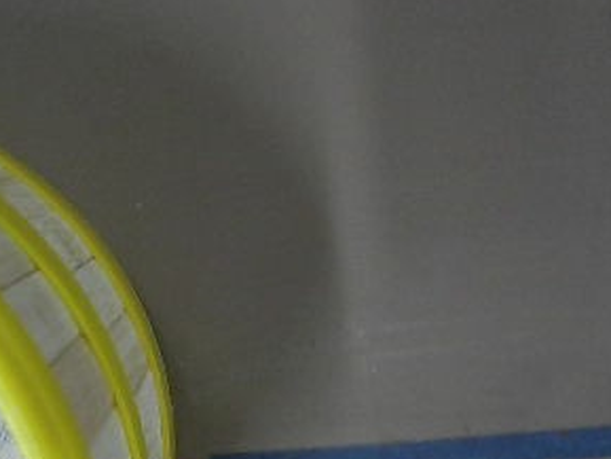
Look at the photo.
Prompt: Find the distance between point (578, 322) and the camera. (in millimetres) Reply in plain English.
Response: The camera is separated from point (578, 322) by 301 mm.

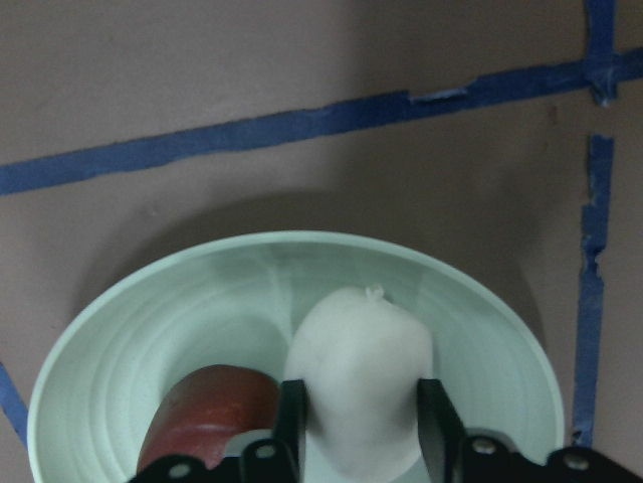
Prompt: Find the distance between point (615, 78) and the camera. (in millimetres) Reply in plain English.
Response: The camera is separated from point (615, 78) by 149 mm.

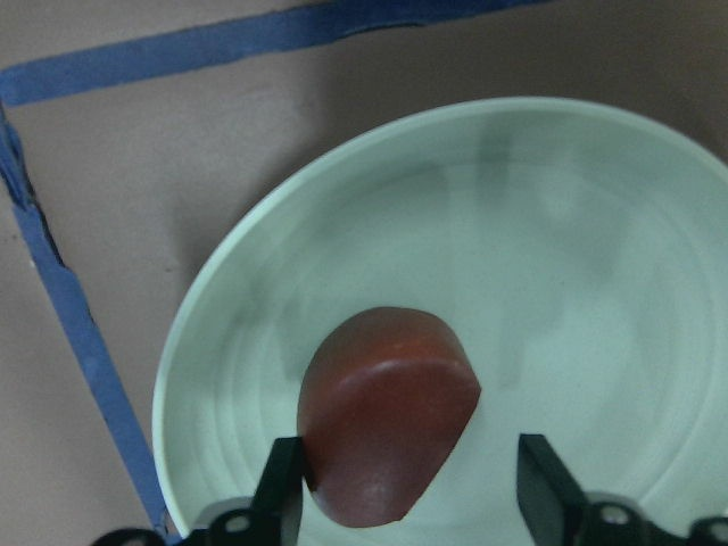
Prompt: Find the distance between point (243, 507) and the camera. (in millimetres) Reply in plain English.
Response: The camera is separated from point (243, 507) by 117 mm.

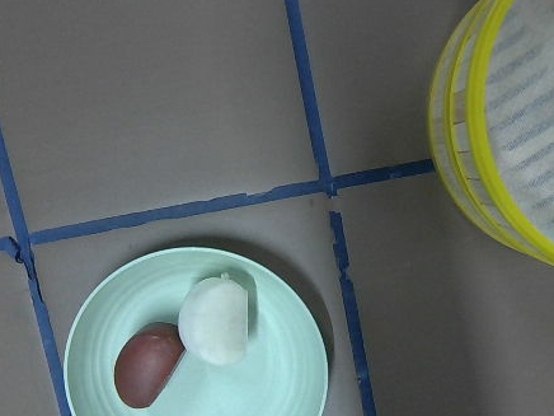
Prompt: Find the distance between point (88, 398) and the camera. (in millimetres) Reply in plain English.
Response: The camera is separated from point (88, 398) by 467 mm.

